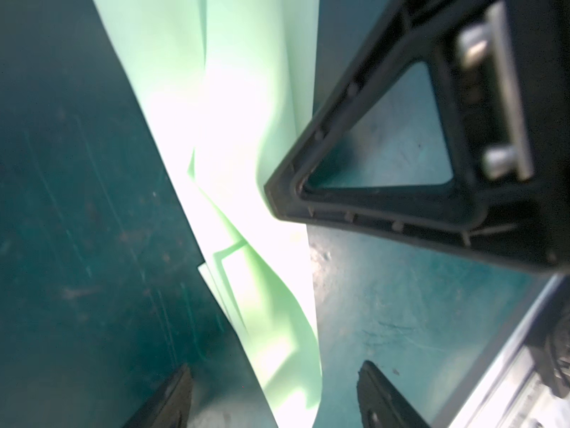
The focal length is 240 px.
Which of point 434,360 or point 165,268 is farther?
point 434,360

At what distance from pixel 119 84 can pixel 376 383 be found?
12.8 centimetres

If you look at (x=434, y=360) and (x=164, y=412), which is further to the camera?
(x=434, y=360)

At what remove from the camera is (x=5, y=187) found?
71 millimetres

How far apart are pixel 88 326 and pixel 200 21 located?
110mm

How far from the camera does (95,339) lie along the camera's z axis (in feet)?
0.264

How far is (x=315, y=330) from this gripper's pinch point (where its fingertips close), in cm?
3.0

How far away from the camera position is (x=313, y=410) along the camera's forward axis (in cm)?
11.4

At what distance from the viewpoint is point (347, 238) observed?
12.0cm

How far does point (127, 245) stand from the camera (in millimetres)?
84

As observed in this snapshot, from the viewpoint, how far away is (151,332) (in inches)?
3.44

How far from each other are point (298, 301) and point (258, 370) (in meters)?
0.033

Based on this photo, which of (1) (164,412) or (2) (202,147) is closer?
(1) (164,412)

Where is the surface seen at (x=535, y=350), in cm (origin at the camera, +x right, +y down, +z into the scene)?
(18.7, 9.5, 18.3)

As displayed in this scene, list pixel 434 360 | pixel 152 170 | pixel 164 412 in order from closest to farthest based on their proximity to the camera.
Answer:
pixel 164 412 < pixel 152 170 < pixel 434 360

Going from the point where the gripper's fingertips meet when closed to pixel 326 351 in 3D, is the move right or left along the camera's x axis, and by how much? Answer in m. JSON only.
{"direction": "right", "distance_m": 0.026}

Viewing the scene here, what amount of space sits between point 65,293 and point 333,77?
13.3 centimetres

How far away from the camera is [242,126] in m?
0.096

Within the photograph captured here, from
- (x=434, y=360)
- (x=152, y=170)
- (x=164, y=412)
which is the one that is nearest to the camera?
(x=164, y=412)

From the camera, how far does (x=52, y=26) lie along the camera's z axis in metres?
0.075

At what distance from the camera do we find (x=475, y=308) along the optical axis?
0.160 metres

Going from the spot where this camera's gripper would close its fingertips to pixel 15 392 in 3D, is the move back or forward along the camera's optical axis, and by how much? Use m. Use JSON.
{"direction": "back", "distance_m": 0.019}

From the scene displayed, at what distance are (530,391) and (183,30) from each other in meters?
0.312

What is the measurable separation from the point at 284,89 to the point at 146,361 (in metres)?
0.115

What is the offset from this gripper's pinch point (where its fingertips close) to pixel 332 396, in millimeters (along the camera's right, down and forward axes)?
(29, 33, 29)

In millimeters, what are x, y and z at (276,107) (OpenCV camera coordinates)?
(-4, -41, 101)

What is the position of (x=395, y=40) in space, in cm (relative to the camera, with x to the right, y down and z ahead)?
(2.4, -3.5, 5.5)
